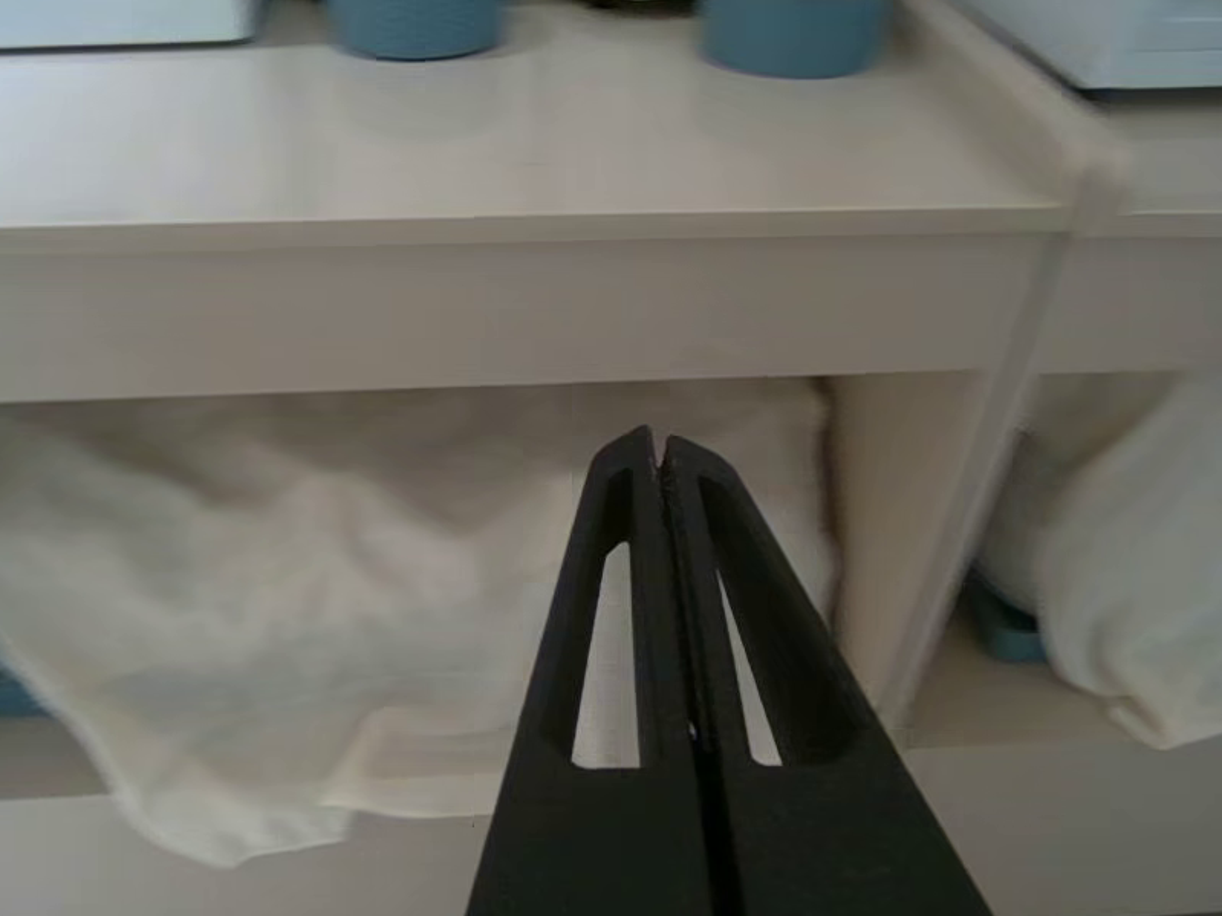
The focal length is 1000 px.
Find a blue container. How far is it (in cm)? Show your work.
Position in the image: (799, 2)
Opposite edges: (702, 12), (889, 12)
Apparent size = 889 − 702 = 187 px
Real size ≈ 11.6 cm
Depth = focal length × real size ÷ apparent size = 1000 × 11.6 ÷ 187 = 62.0 cm
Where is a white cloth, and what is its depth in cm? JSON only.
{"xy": [262, 563], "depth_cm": 76.3}
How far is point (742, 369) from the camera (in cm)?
55.6
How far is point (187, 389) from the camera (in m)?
0.535
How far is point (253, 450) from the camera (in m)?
0.774
